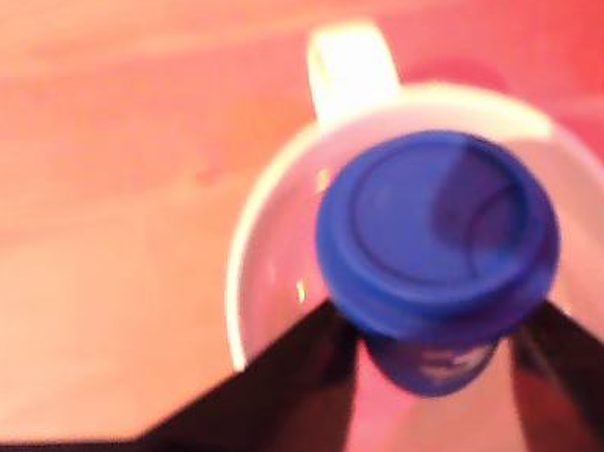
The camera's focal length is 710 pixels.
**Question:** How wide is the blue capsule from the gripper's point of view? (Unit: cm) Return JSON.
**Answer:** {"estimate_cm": 3.3}

